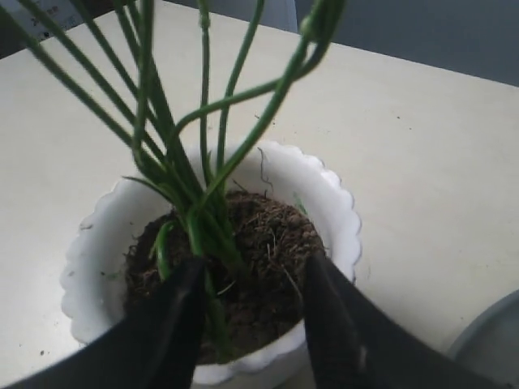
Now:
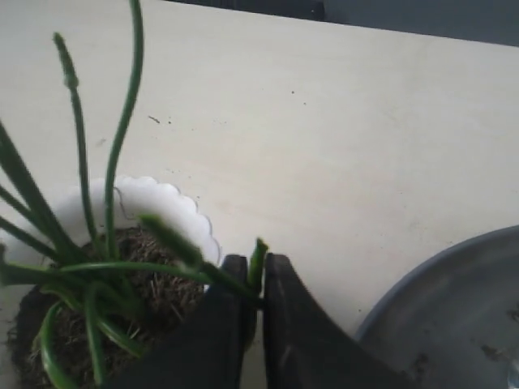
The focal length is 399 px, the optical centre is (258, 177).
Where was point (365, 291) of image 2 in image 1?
[467, 302]
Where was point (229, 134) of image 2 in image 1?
[327, 144]
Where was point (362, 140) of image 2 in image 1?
[465, 168]
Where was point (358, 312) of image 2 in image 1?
[459, 319]
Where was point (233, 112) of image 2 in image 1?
[333, 126]
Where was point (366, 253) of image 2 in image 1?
[469, 268]
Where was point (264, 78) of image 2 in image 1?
[365, 102]
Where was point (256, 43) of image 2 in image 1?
[358, 74]
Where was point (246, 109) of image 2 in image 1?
[346, 126]
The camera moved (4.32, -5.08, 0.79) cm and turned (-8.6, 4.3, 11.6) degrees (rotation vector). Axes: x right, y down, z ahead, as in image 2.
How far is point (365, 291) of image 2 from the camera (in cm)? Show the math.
In image 1: (467, 302)
Lens distortion: small
Corrected for the turn = (467, 302) rotated by (8.6, -4.3, -11.6) degrees = (439, 198)
Parallax in y = 198 - 291 = -93 px
Pixels from centre = 198 - 177 = 21 px
Depth = (focal length · move down - pixels from centre · move ahead) / parallax = (399 · (-5.08) - 21 · 0.79) / (-93) = (-2026.92 - 16.59) / (-93) = -2043.51 / (-93) = 22.0 cm
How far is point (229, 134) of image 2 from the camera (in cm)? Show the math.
In image 1: (327, 144)
Lens distortion: small
Corrected for the turn = (327, 144) rotated by (8.6, -4.3, -11.6) degrees = (284, 73)
Parallax in y = 73 - 134 = -61 px
Pixels from centre = 73 - 177 = -104 px
Depth = (focal length · move down - pixels from centre · move ahead) / parallax = (399 · (-5.08) - (-104) · 0.79) / (-61) = (-2026.92 - (-82.16)) / (-61) = -1944.76 / (-61) = 31.9 cm
